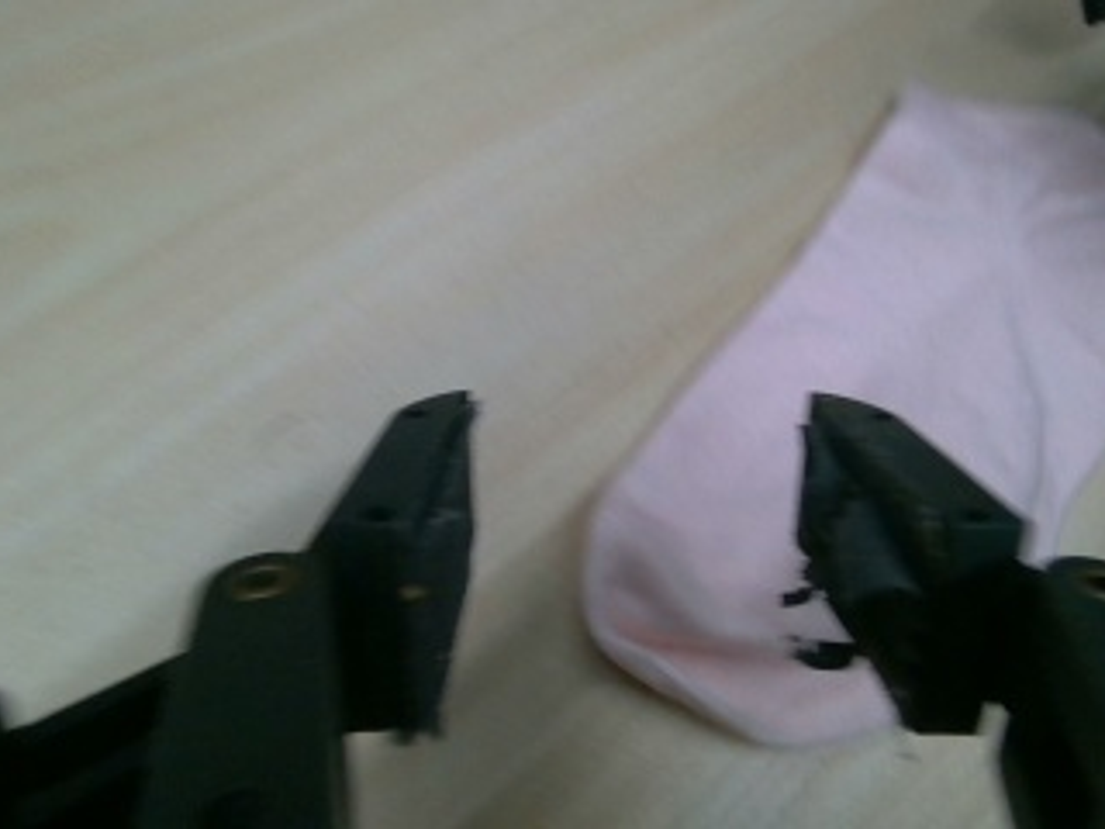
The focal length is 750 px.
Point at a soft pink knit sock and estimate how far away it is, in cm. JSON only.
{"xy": [999, 295], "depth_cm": 18.5}
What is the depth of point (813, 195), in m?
0.19
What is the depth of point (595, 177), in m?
0.18
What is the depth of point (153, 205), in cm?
15.9
